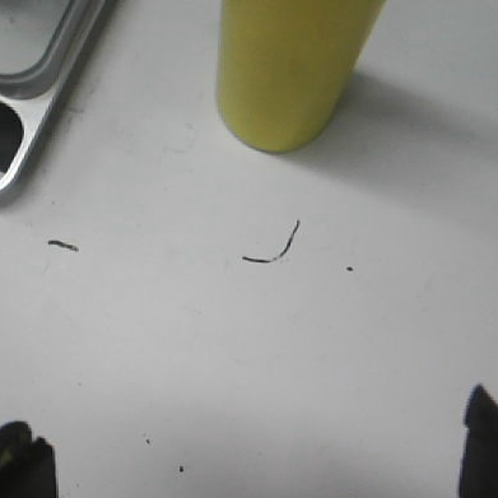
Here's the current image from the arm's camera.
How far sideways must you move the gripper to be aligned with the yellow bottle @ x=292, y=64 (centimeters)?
1.5 cm to the right.

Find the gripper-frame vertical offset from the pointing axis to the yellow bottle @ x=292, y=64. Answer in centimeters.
6.7 cm up.

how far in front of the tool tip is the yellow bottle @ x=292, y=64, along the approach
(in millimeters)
164 mm.

